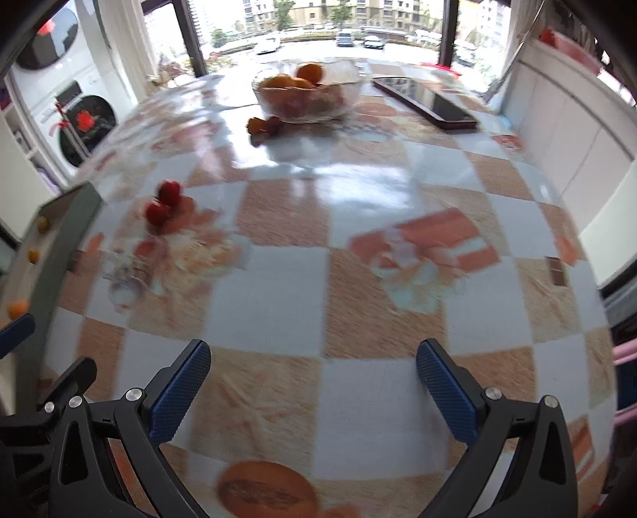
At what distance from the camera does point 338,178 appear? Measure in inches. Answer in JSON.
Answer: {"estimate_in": 6.9}
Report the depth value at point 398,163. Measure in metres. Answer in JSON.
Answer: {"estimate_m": 0.180}
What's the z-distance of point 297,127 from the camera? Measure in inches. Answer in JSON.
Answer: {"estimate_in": 8.6}
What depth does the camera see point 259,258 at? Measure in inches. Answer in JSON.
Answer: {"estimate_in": 5.7}
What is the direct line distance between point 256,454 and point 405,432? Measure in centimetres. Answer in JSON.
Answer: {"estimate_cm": 7.3}
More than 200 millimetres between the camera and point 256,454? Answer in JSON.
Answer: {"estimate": false}
